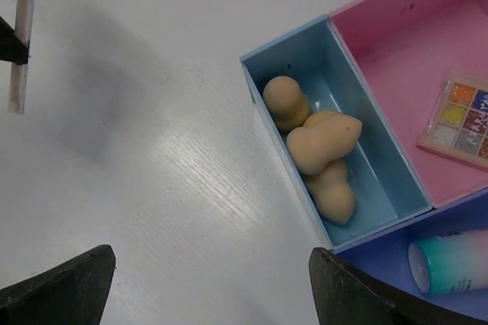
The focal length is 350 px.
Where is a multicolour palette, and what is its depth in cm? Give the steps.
Position in the image: (463, 128)
Edges: (458, 160), (484, 81)
Size in the image = √((484 − 458)² + (160 − 81)²) = 83 px
Physical size ≈ 7.3 cm
Depth = focal length × physical size ÷ size in the image = 350 × 7.3 ÷ 83 = 30.8 cm
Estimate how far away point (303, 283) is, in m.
0.316
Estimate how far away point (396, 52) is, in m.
0.321
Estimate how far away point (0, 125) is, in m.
0.408
